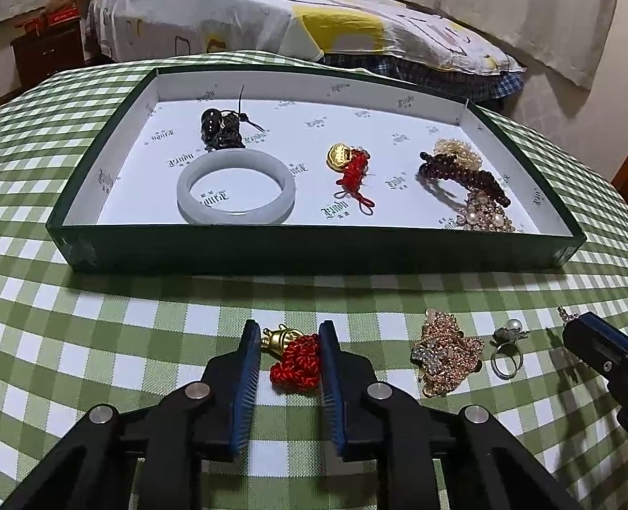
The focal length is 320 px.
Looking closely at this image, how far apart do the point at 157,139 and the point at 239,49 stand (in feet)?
1.36

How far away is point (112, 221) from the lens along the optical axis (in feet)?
0.49

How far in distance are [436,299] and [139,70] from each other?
38.7 centimetres

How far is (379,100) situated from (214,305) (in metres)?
0.26

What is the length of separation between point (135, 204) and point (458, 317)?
186 mm

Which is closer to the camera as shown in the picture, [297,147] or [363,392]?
[363,392]

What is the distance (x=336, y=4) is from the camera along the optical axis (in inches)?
21.07

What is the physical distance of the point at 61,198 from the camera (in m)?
0.11

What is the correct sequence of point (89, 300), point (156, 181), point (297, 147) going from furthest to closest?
1. point (297, 147)
2. point (156, 181)
3. point (89, 300)

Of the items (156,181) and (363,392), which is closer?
(363,392)

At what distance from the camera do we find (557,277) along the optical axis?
18.5cm

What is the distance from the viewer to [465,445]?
59 mm

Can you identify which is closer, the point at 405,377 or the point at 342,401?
the point at 342,401

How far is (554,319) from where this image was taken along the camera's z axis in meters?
0.16

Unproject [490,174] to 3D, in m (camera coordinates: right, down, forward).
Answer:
(0.127, -0.056, 0.198)

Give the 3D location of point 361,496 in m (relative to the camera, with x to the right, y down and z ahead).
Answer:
(0.019, 0.088, 0.090)

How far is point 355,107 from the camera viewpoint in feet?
0.93

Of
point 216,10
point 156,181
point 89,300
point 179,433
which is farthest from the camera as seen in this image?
point 216,10

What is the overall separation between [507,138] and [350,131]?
15.2cm

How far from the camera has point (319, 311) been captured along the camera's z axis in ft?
0.46

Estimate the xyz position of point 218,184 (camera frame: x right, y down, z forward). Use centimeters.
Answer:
(-5.6, -4.2, 18.0)

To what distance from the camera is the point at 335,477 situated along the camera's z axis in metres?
0.10

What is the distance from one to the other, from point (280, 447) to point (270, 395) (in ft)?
0.07
